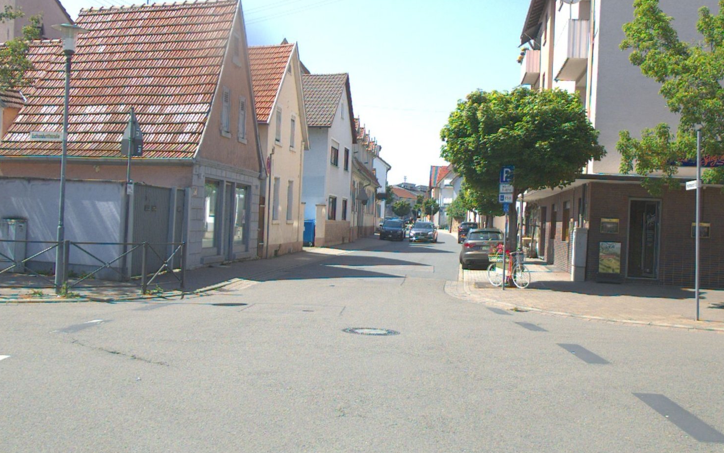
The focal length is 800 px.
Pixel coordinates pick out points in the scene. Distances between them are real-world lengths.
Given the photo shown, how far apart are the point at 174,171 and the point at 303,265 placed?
22.8 ft

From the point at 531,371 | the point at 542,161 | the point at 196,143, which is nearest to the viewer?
the point at 531,371

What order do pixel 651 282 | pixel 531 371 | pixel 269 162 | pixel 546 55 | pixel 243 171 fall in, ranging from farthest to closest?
pixel 546 55 > pixel 269 162 > pixel 243 171 > pixel 651 282 > pixel 531 371

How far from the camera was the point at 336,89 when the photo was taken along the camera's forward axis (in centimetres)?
4338

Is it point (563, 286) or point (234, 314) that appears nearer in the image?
point (234, 314)

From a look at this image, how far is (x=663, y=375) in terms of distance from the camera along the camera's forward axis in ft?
27.0

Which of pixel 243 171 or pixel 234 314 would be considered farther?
pixel 243 171

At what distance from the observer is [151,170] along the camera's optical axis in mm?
21378

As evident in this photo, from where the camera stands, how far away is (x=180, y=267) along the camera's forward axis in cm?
2057

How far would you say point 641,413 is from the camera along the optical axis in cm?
646

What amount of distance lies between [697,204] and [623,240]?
7.38 feet

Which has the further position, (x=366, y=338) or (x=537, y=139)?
(x=537, y=139)

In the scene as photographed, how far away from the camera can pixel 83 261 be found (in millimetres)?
17164

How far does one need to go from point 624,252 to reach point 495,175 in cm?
488

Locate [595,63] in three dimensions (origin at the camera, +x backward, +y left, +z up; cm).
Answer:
(-2299, -682, 450)

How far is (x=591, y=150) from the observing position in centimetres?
2021

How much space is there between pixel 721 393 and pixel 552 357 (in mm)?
1976

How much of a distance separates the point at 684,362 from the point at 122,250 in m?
11.7

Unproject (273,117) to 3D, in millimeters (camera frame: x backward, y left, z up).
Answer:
(-29112, 3211, 3767)

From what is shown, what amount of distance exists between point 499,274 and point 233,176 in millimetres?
8626

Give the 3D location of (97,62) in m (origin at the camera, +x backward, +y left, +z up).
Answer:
(-24.37, 7.98, 4.71)

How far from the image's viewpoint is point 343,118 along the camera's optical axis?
149 ft

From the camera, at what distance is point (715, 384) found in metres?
7.90
